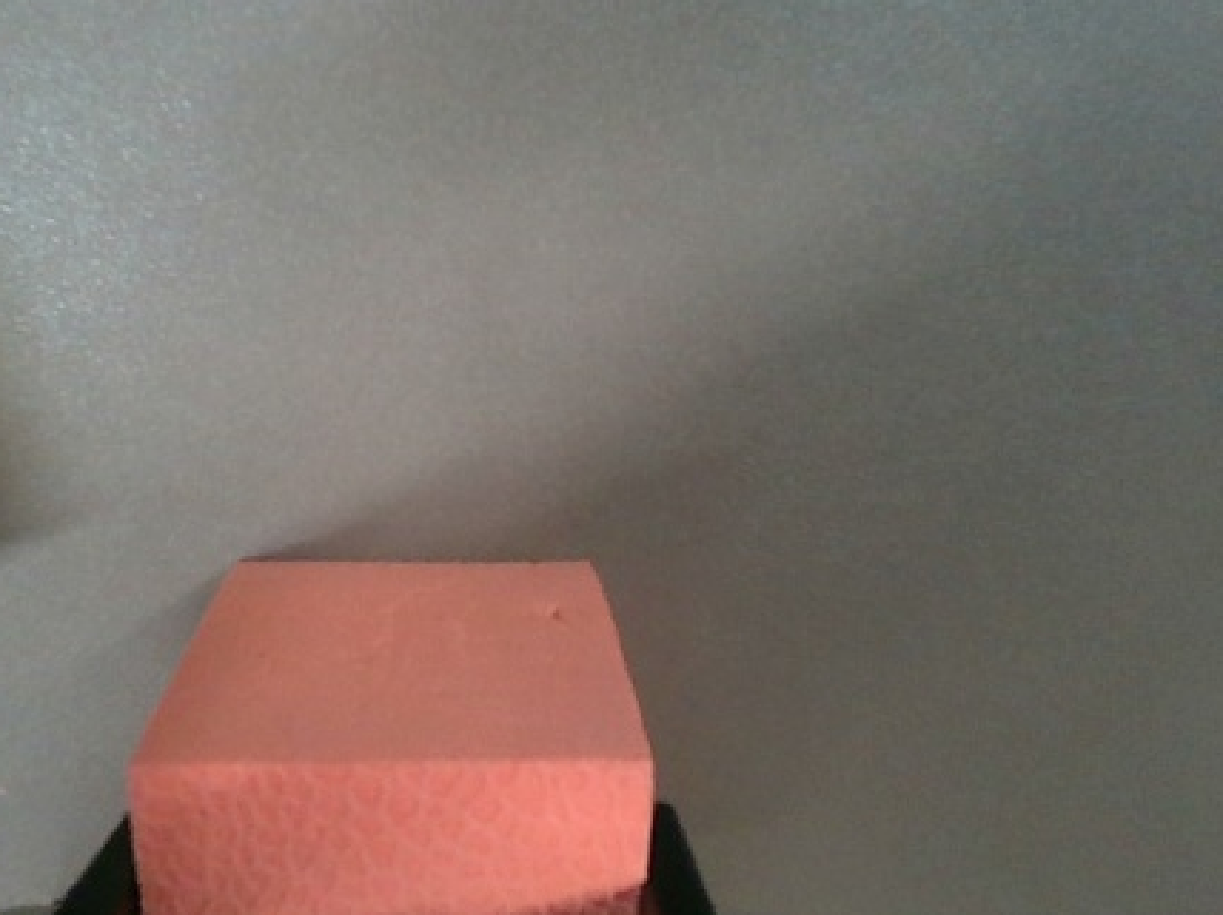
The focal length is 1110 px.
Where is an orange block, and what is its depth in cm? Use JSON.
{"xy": [391, 776], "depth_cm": 12.4}
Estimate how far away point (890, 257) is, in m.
0.170
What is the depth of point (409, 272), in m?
0.169
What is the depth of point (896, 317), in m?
0.173
